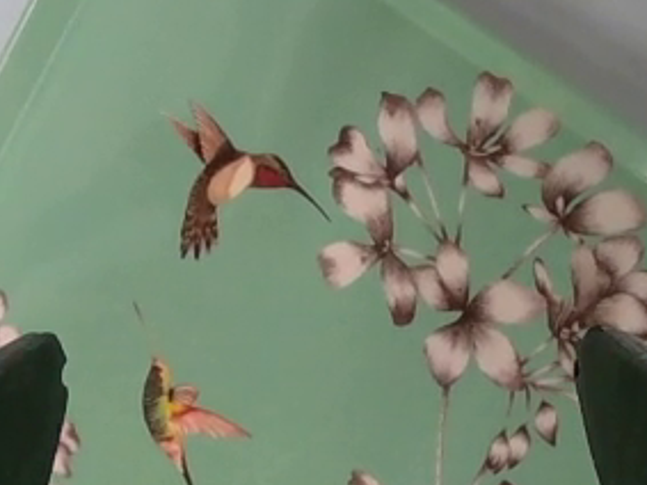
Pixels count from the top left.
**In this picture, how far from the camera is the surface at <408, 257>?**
approx. 13.0 inches

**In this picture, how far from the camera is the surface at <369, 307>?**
approx. 13.3 inches

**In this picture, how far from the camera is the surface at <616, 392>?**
approx. 5.1 inches

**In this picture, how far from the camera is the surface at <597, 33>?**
approx. 12.0 inches

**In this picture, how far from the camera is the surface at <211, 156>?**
approx. 14.3 inches

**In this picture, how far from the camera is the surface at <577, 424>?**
approx. 12.2 inches

